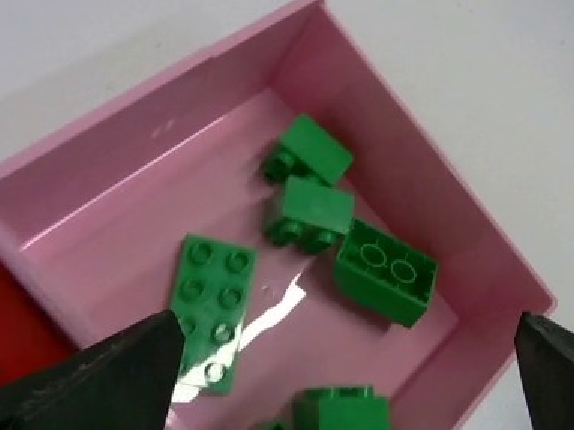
Q1. Against the green brick near (331, 417), is the pink bin near (89, 212) positioned right or left in this shot?
A1. left

Q2. To reach the pink bin near (89, 212) in this image, which way should the green brick near (331, 417) go vertically?
A2. up

